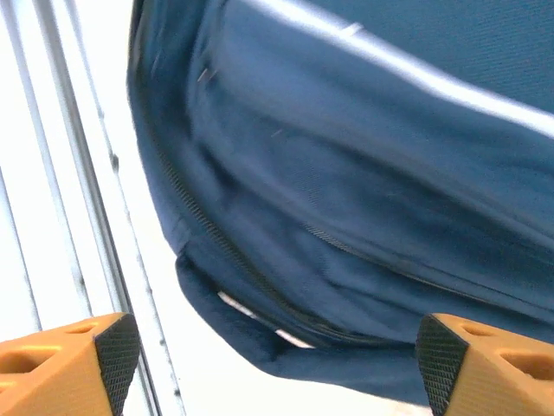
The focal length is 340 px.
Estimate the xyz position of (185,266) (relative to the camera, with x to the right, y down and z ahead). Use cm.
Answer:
(-4.9, 3.3, 18.7)

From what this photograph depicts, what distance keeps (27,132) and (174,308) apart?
13.7 centimetres

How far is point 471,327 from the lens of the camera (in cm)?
8.1

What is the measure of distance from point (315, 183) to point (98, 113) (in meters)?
0.143

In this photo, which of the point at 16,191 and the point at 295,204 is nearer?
the point at 295,204

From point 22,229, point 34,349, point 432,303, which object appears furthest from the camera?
point 22,229

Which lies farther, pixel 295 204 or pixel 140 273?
pixel 140 273

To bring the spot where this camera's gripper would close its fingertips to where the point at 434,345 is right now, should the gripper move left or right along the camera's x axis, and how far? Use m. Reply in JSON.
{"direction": "right", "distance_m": 0.039}

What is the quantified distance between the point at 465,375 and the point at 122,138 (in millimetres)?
203

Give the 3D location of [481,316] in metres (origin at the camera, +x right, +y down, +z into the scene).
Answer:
(0.091, 0.049, 0.149)

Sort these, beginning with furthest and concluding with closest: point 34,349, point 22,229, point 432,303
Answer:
point 22,229
point 432,303
point 34,349

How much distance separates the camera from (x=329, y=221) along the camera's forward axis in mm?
153

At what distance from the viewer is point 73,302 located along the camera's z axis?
0.197 meters

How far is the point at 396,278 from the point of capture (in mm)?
153

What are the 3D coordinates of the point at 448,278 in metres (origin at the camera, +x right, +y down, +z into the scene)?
(0.075, 0.031, 0.147)

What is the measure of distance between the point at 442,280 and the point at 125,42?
222 millimetres

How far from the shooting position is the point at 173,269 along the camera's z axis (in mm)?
202

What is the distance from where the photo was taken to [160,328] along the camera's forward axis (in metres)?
0.199

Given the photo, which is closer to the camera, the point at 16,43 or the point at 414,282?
the point at 414,282

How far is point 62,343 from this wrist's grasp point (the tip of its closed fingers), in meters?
0.051

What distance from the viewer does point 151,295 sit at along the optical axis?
200 mm

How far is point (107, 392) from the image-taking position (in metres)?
0.080

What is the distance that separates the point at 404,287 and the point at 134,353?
113mm

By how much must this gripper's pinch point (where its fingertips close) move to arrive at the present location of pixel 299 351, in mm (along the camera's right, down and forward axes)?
(12, 43, 86)

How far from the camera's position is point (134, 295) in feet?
0.654

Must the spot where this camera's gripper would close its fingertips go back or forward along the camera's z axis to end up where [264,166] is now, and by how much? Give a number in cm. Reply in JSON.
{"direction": "forward", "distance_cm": 6.3}

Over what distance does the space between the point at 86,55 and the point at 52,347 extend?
19.5cm
